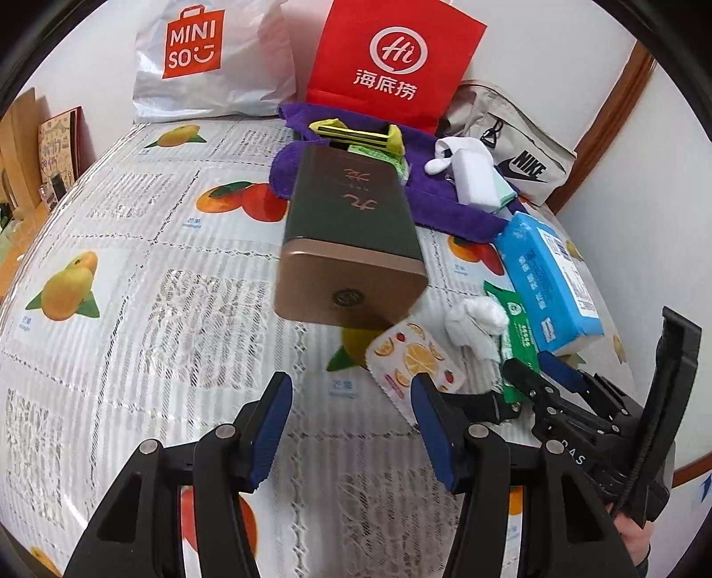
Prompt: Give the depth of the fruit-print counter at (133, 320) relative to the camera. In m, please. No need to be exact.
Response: 0.13 m

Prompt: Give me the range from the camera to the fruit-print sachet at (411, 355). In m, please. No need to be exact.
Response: 0.18 m

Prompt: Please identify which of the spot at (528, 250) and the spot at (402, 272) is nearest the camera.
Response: the spot at (402, 272)

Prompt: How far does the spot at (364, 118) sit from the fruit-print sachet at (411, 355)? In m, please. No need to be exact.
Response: 0.35 m

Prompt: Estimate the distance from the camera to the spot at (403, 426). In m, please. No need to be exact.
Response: 0.16 m

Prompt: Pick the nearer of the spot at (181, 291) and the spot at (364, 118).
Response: the spot at (181, 291)

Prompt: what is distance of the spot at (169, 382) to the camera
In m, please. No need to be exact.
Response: 0.13 m

